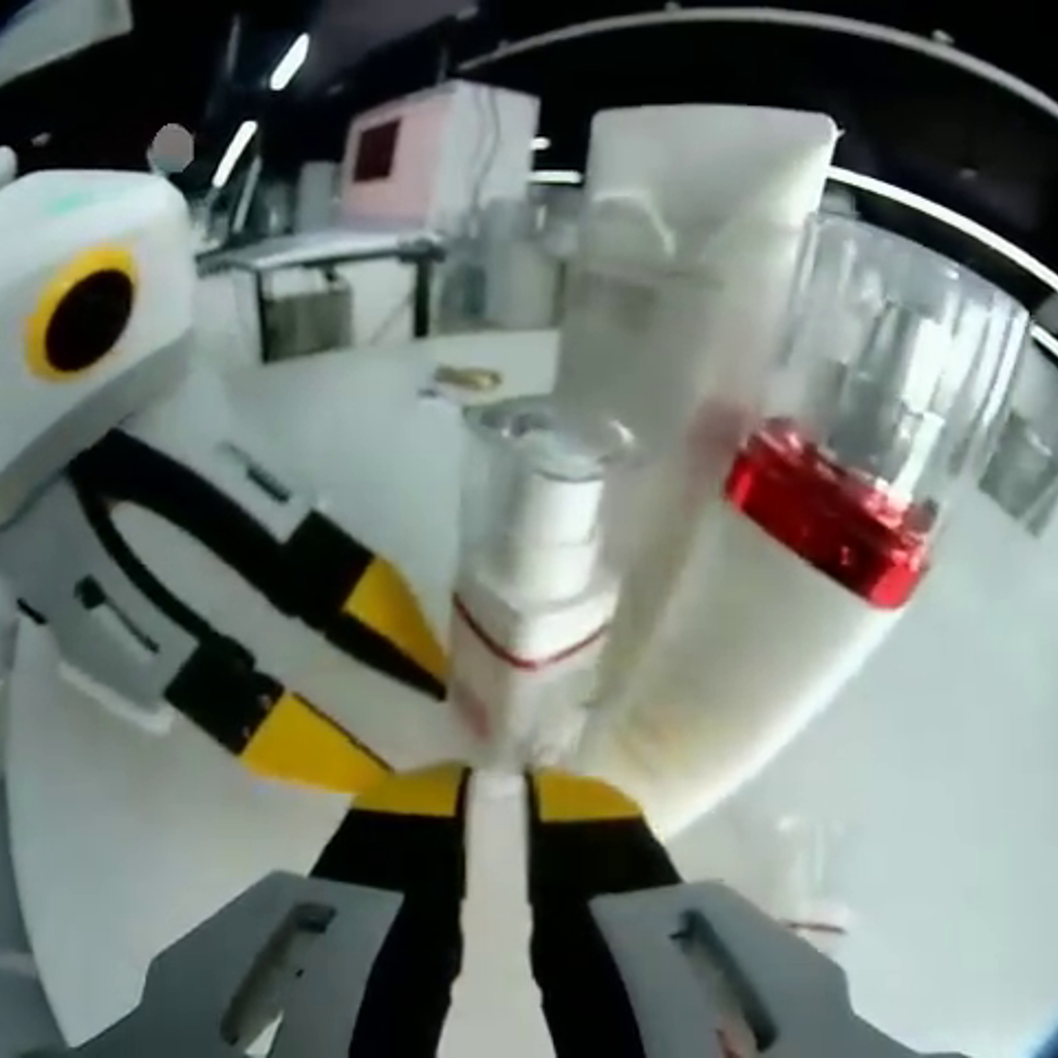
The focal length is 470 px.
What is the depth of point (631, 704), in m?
0.10
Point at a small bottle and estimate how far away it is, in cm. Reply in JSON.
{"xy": [536, 585], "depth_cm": 8.0}
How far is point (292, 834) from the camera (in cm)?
11.9
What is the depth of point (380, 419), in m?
0.35
